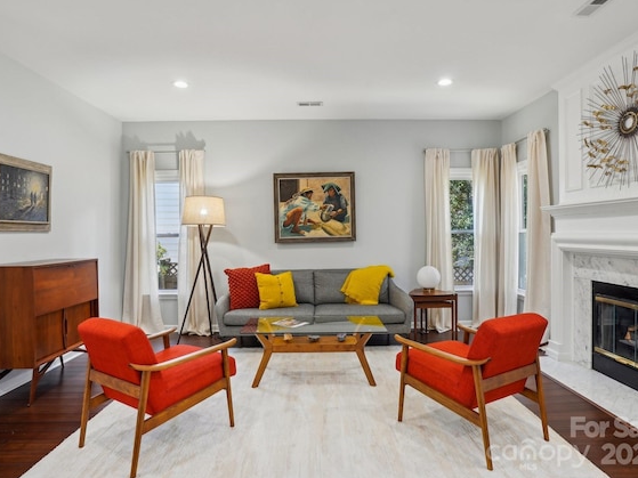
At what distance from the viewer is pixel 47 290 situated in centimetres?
307

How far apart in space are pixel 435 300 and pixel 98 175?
167 inches

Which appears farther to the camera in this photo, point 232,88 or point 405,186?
point 405,186

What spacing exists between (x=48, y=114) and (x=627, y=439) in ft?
17.4

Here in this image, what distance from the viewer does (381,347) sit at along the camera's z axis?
4.32 metres

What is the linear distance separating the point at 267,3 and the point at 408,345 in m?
2.40

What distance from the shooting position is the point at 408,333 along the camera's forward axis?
4.28m

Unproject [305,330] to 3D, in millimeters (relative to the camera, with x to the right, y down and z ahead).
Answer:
(-116, 782, 3339)

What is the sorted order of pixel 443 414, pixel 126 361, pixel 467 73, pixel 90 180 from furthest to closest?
pixel 90 180 > pixel 467 73 > pixel 443 414 > pixel 126 361

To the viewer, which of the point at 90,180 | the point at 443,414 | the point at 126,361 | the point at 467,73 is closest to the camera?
the point at 126,361

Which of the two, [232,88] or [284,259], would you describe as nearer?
[232,88]

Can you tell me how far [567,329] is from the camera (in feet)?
12.3

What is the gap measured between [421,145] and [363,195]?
3.37ft

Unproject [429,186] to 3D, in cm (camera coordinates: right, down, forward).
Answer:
(145, -69, 510)

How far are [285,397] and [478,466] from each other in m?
1.47

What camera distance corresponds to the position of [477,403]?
219 cm

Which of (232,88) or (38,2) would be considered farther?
(232,88)

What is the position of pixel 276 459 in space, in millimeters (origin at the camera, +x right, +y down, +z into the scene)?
(-240, 1259, 2229)

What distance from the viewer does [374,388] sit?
3193mm

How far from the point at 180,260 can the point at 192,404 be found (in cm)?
296

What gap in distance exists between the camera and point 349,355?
406 cm

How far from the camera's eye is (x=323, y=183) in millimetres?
5115

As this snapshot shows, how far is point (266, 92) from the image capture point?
413 centimetres
